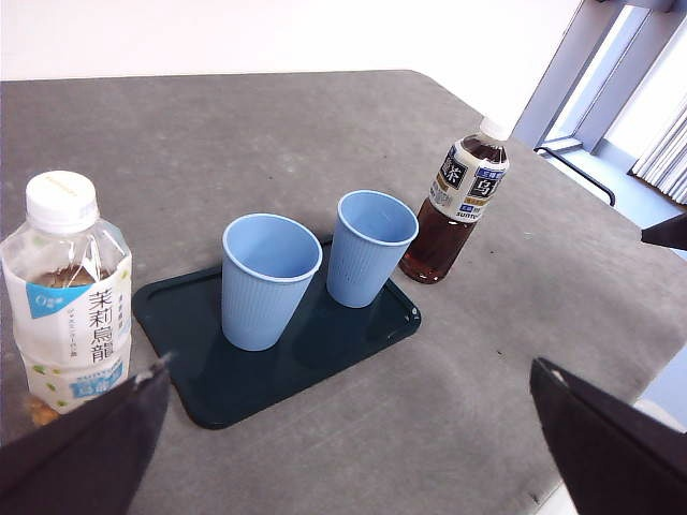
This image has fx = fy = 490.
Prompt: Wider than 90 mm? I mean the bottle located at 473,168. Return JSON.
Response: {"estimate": false}

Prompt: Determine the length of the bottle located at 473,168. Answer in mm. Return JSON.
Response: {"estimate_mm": 202}

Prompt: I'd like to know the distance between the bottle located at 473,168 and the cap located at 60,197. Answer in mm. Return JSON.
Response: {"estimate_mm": 377}

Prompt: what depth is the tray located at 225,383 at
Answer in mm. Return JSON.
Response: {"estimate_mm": 420}

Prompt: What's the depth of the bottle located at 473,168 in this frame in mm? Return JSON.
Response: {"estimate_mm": 497}

